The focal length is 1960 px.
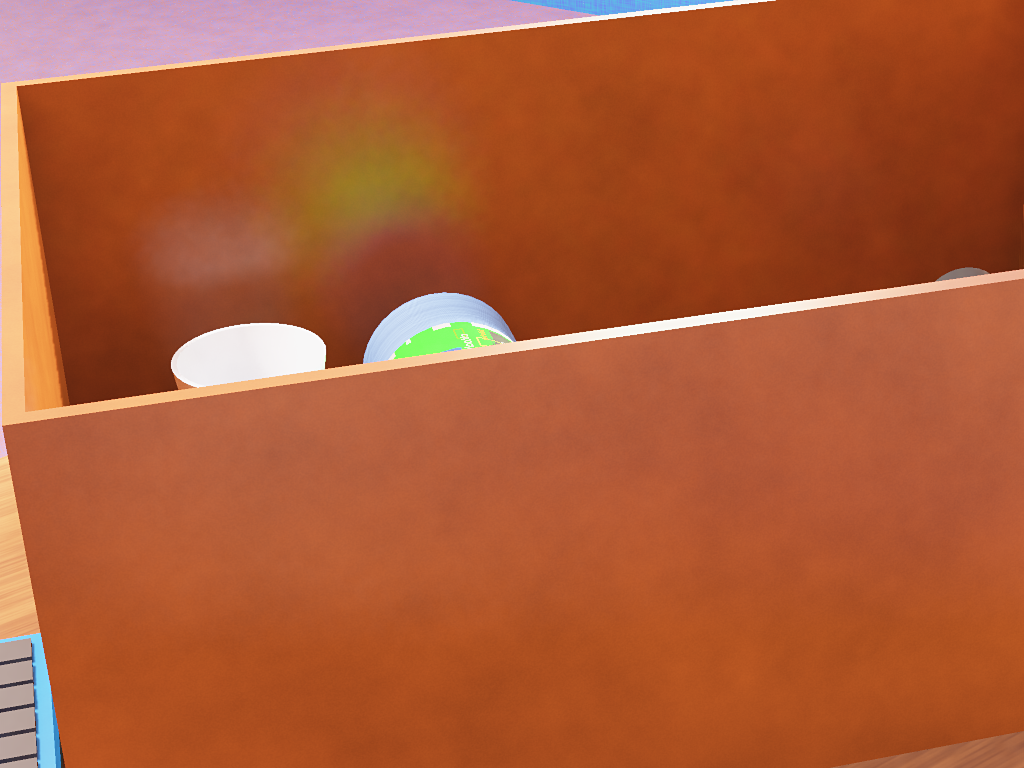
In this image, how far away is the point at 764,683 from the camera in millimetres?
816

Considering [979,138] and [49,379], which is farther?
[979,138]

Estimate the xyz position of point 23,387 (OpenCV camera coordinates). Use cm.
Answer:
(-17.8, 0.1, 71.3)

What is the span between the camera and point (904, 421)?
30.51 inches

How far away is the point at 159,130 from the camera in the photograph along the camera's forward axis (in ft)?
3.473

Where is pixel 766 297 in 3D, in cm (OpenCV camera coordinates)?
(15.5, -5.3, 119.1)

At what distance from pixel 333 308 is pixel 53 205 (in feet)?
0.552

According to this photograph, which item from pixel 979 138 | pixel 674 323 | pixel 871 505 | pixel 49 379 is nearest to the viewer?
pixel 674 323

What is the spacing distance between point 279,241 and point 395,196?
0.230ft

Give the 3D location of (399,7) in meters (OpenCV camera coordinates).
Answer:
(-0.276, -0.925, 4.819)

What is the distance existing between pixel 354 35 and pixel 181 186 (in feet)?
11.903

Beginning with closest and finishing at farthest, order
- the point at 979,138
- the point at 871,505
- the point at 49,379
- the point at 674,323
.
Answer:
the point at 674,323
the point at 871,505
the point at 49,379
the point at 979,138

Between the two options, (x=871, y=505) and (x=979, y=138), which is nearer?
(x=871, y=505)

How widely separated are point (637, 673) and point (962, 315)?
19.4 centimetres

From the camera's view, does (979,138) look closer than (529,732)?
No

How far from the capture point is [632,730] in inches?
31.94

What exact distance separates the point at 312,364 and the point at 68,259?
14.8 cm

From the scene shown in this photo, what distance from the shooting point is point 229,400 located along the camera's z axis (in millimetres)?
703

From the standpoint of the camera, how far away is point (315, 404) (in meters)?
0.712

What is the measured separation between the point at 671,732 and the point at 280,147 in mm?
426

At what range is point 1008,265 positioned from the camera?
122.1 centimetres

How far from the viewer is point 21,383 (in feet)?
2.351

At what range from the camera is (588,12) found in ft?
15.412
